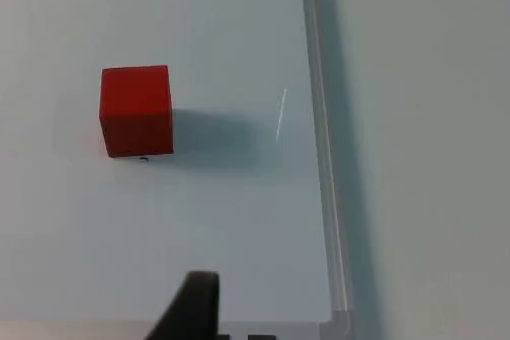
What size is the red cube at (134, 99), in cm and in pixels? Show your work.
Real span ≈ 6.6 cm
Edge pixels: (132, 67), (138, 154)
Apparent span = √((138 - 132)² + (154 - 67)²) = 87 px
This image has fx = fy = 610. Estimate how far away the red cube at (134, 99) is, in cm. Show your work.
Depth = focal length × real span / apparent span = 610 × 6.6 / 87 = 46.3 cm
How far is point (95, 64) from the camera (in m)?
0.543
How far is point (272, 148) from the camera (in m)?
0.484
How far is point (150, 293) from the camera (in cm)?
40.5
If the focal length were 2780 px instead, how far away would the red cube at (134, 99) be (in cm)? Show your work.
Depth = focal length × real span / apparent span = 2780 × 6.6 / 87 = 210.9 cm
